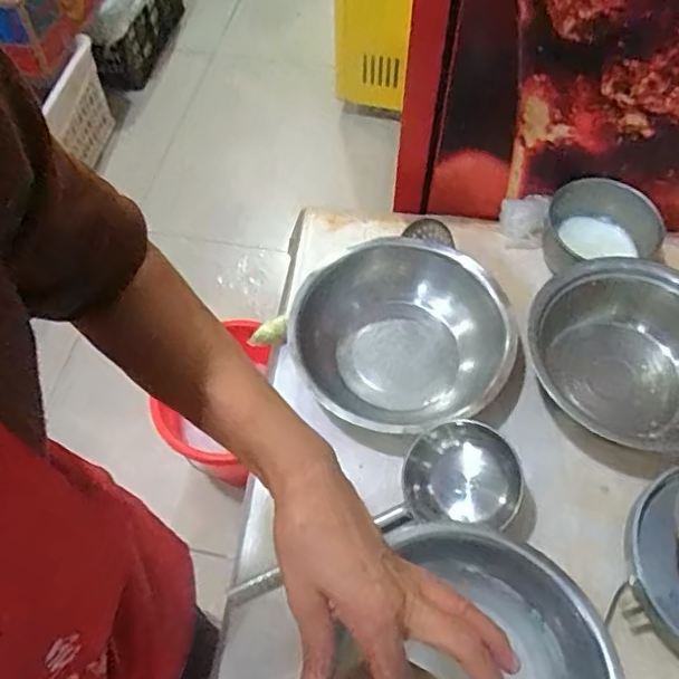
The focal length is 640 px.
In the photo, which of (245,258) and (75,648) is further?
(245,258)

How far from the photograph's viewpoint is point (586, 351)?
0.989 m

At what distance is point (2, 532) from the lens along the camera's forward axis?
29.4cm

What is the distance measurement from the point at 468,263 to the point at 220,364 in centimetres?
63.1

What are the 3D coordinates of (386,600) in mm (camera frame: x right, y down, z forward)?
(26, 145, 358)

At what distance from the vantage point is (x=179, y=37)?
7.180ft

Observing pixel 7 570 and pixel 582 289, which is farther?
pixel 582 289

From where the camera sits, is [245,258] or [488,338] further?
[245,258]

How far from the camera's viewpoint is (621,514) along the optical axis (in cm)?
83.8

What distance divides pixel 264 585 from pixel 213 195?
1758mm

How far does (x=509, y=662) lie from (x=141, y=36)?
7.213 feet

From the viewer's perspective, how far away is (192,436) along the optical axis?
131.6 cm

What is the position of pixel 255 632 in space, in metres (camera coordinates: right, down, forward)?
(-0.097, 0.337, 0.741)

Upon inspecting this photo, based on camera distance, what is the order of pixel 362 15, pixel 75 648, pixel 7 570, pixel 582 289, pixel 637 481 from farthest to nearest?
pixel 362 15 → pixel 582 289 → pixel 637 481 → pixel 75 648 → pixel 7 570

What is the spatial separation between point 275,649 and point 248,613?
0.050 metres

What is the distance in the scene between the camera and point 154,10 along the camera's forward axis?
82.31 inches

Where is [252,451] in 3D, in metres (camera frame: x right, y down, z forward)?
(-0.052, 0.067, 0.385)

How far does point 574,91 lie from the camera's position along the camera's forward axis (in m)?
0.908

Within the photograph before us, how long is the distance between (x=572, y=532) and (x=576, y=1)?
26.79 inches

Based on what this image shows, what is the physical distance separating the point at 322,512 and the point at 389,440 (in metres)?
0.544

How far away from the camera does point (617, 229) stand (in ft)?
3.451

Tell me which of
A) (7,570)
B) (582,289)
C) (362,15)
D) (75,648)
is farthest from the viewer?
(362,15)

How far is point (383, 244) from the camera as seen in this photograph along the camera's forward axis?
38.84 inches
